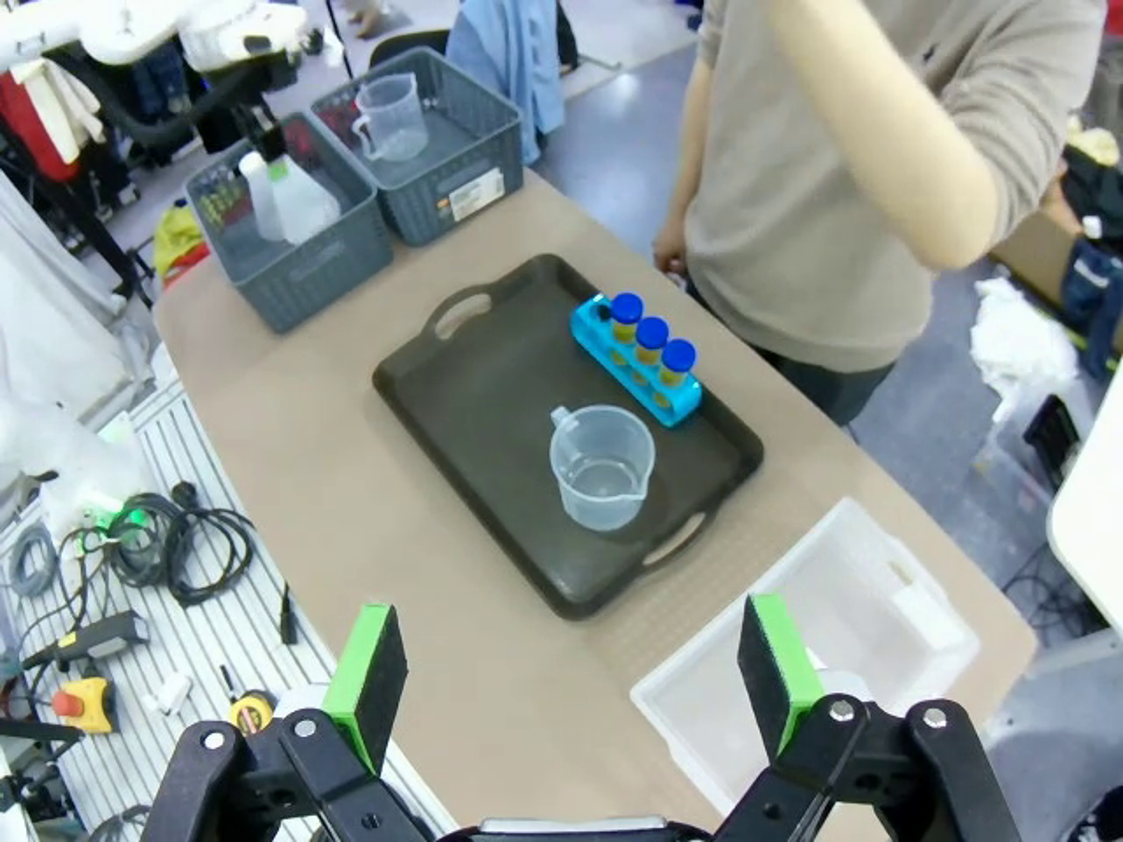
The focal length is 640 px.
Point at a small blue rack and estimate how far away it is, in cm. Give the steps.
Location: (669, 402)
Opposite edges: (579, 305), (690, 411)
Span in the image = sqrt((690 - 579)**2 + (411 - 305)**2) = 153 px
Physical span ~ 17.6 cm
Depth = focal length * physical span / span in the image = 640 * 17.6 / 153 = 73.6 cm
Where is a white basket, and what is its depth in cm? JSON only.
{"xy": [874, 618], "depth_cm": 59.9}
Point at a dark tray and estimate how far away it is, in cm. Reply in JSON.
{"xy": [474, 386], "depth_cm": 75.0}
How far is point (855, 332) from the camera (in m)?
0.709
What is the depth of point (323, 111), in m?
0.876
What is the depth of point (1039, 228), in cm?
166.0
